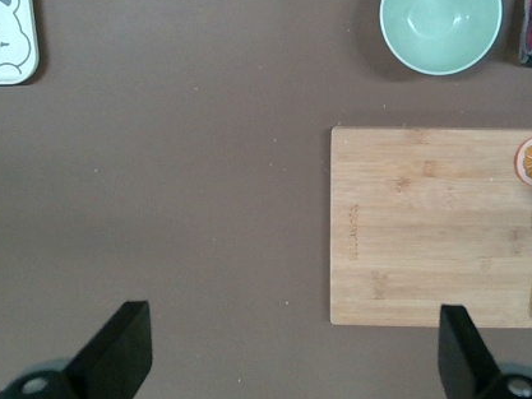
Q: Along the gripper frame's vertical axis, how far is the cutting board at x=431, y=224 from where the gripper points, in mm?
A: It's 87mm down in the gripper's frame.
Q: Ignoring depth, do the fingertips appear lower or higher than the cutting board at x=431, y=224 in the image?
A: The fingertips are lower in the image.
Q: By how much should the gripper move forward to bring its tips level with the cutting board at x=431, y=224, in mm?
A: Looks like 393mm.
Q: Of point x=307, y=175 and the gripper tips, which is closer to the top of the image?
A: Point x=307, y=175 is nearer the top of the image than the gripper tips.
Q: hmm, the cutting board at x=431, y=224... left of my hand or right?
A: I'm going with right.
